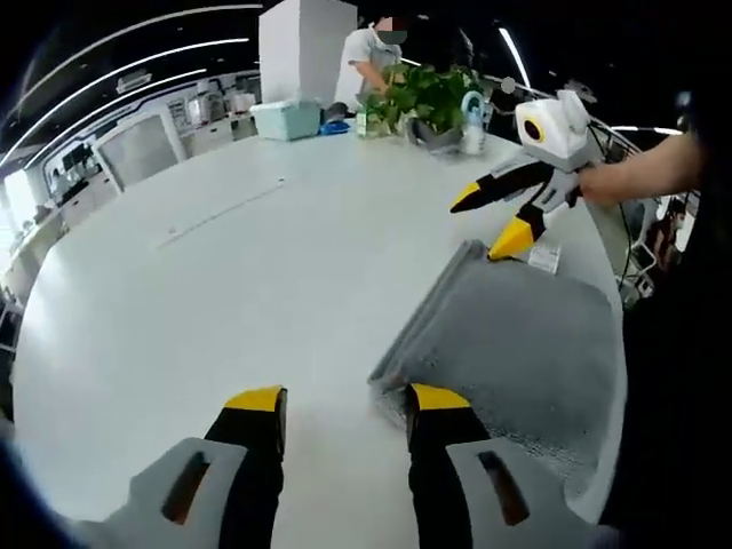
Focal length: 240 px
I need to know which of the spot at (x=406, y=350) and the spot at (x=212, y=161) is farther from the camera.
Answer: The spot at (x=212, y=161).
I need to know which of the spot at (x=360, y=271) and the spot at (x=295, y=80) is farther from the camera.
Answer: The spot at (x=295, y=80).
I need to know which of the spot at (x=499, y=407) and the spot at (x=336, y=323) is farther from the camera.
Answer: The spot at (x=336, y=323).
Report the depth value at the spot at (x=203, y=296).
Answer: 19.2 cm.
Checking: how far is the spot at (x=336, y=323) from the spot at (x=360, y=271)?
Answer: 6.0 cm.
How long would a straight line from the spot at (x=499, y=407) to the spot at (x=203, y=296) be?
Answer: 24.9 cm.
